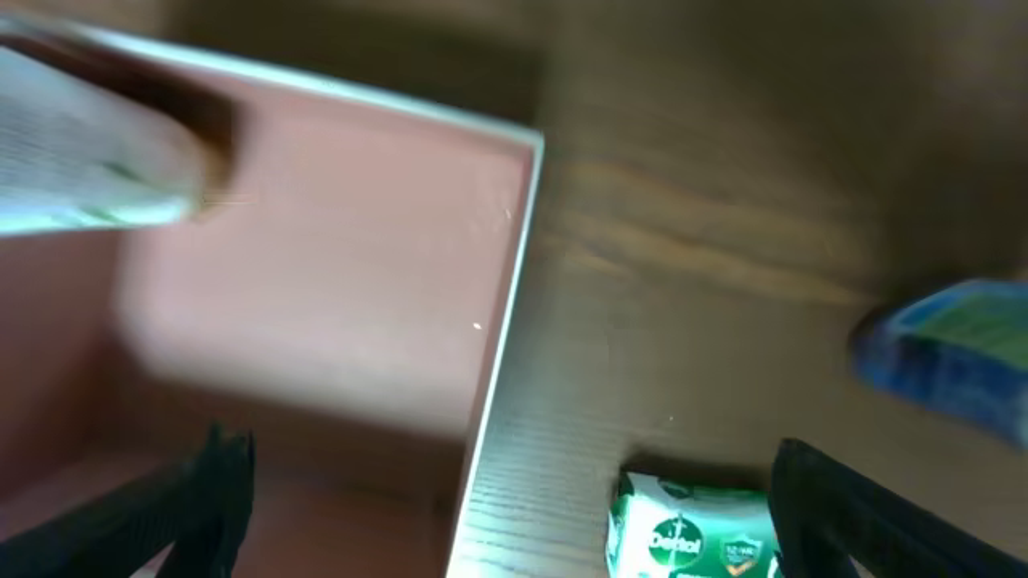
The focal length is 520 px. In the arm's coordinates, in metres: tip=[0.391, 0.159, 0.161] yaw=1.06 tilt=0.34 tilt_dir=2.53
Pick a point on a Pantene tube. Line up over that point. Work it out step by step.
Pantene tube: pixel (101, 161)
Spot straight below the gripper: (499, 326)
Offset right in the picture ~ -0.134 m
Offset up in the picture ~ 0.068 m
Picture right, in the arm's axes = (cos(yaw), sin(yaw)) = (cos(1.06), sin(1.06)) = (0.489, 0.872)
Picture up, in the arm's axes = (-sin(yaw), cos(yaw)) = (-0.872, 0.489)
Move = offset right * picture right + offset up * picture up = -0.134 * (0.489, 0.872) + 0.068 * (-0.872, 0.489) = (-0.125, -0.084) m
New position = tip + move = (0.391, 0.159) + (-0.125, -0.084) = (0.266, 0.075) m
Length of the move = sqrt((-0.125)**2 + (-0.084)**2) = 0.151 m
Lined up already (within 0.02 m)? 0.151 >= 0.02, so no
